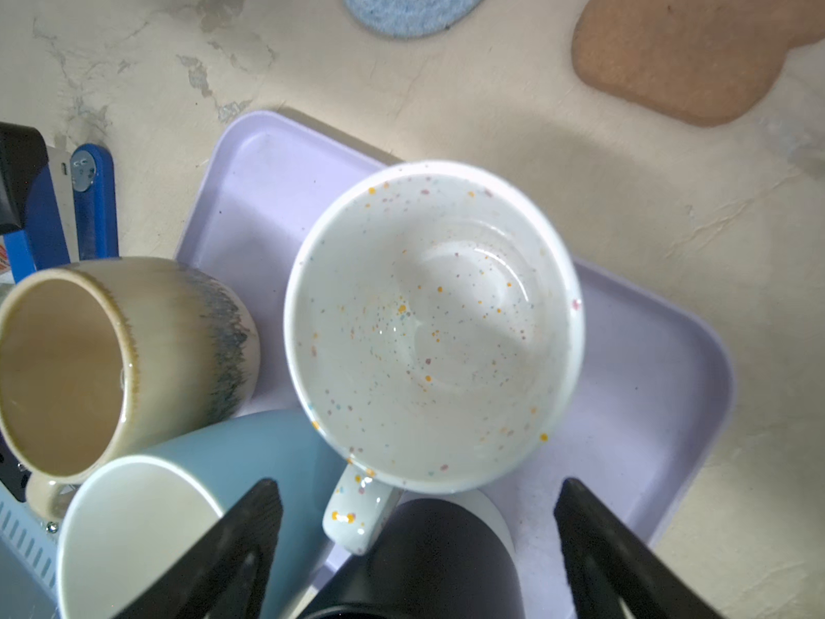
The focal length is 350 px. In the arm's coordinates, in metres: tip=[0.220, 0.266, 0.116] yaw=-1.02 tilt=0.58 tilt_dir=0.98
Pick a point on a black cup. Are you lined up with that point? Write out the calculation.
Black cup: at (412, 558)
Where the gripper would land: (420, 493)
Gap right in the image ~ -0.006 m
Gap up in the image ~ -0.025 m
Image right, in the arm's axes = (cos(yaw), sin(yaw)) = (cos(-1.02), sin(-1.02)) = (0.523, -0.852)
Image up, in the arm's axes = (-sin(yaw), cos(yaw)) = (0.852, 0.523)
Move = gap right * image right + gap up * image up = -0.006 * (0.523, -0.852) + (-0.025) * (0.852, 0.523) = (-0.024, -0.008) m
Goal = tip + move = (0.220, 0.266) + (-0.024, -0.008) = (0.196, 0.258) m
Distance to move = sqrt((-0.024)**2 + (-0.008)**2) = 0.025 m
Lined up (within 0.02 m)? 0.025 >= 0.02, so no
